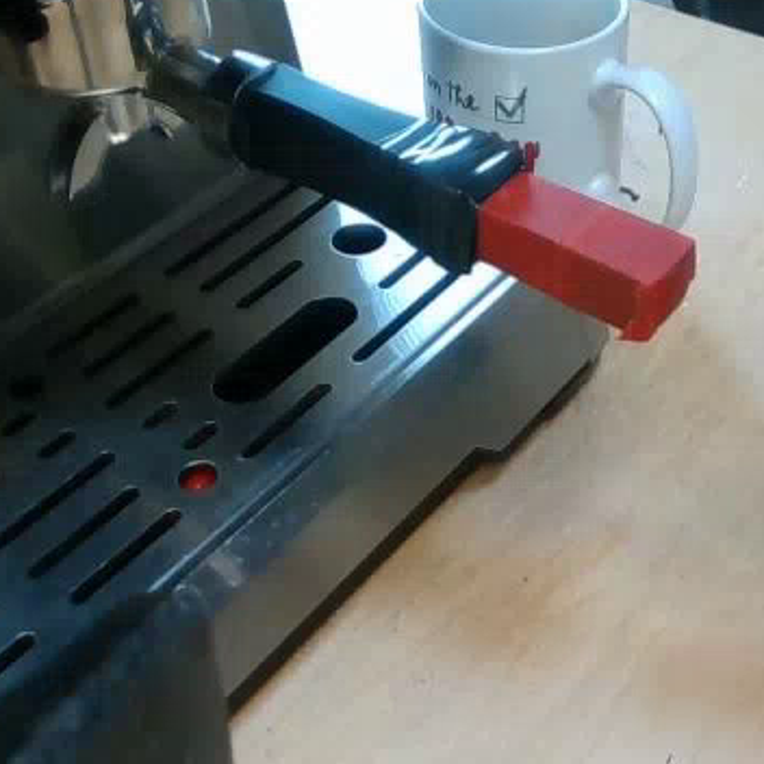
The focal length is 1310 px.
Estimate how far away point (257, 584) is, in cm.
35.1
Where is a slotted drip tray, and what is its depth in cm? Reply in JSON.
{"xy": [222, 426], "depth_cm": 38.3}
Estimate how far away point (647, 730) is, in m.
0.38
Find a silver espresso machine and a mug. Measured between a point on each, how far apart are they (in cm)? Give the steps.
Silver espresso machine: at (163, 372), depth ~ 40.1 cm
Mug: at (550, 61), depth ~ 47.9 cm
Difference across the image ~ 16.2 cm
Depth difference = 47.9 - 40.1 = 7.8 cm
Total distance = sqrt(difference across the image**2 + depth difference**2) = sqrt(16.2**2 + 7.8**2) = 18.0 cm
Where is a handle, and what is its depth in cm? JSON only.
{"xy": [645, 83], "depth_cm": 48.4}
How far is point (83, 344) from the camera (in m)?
0.41
